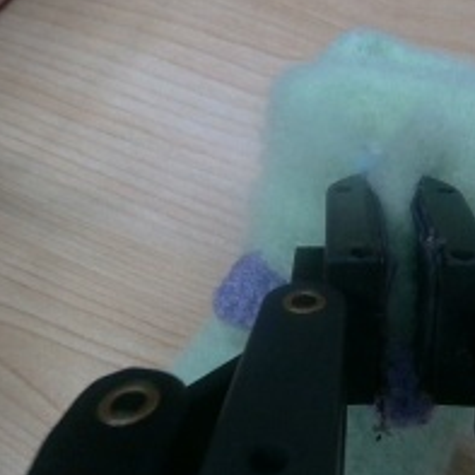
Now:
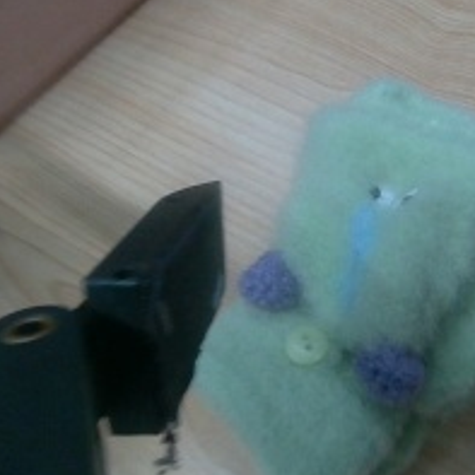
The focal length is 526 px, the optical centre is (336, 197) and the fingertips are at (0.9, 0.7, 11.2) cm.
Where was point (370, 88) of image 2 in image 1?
[339, 42]
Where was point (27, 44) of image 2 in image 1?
out of view
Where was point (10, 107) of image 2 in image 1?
out of view
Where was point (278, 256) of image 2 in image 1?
[257, 259]
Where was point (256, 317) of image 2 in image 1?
[237, 343]
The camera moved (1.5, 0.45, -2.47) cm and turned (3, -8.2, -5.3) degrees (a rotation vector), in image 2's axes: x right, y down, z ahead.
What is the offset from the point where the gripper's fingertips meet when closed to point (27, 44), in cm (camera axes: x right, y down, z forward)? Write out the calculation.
Match in image 1: out of view, so can't triangulate
Estimated depth ≈ 22.9 cm
Right of the camera ≈ -13.6 cm
Down from the camera ≈ -6.7 cm
Offset = (right, down, depth) − fingertips = (-13.6, -6.7, 22.9) − (0.9, 0.7, 11.2) = (-14.5, -7.4, 11.7) cm
Between the fingers? no
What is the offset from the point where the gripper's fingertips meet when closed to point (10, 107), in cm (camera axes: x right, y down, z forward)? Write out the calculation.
Match in image 1: out of view, so can't triangulate
Estimated depth ≈ 23.7 cm
Right of the camera = (x − centre x) × depth ÷ focal length = (10 − 336) × 23.7 ÷ 526 = -14.7 cm
Down from the camera = (y − centre y) × depth ÷ focal length = (107 − 197) × 23.7 ÷ 526 = -4.1 cm
Offset = (right, down, depth) − fingertips = (-14.7, -4.1, 23.7) − (0.9, 0.7, 11.2) = (-15.6, -4.8, 12.5) cm
Between the fingers? no
